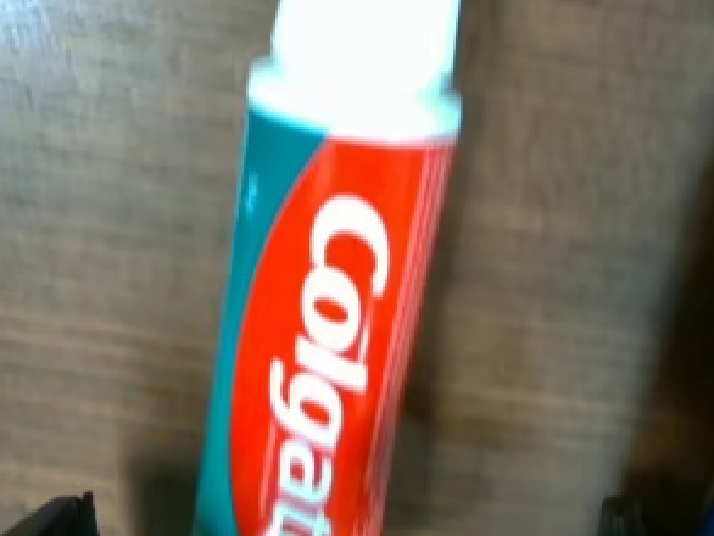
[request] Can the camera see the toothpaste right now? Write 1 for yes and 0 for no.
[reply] 1
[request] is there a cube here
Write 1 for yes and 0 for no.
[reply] 0
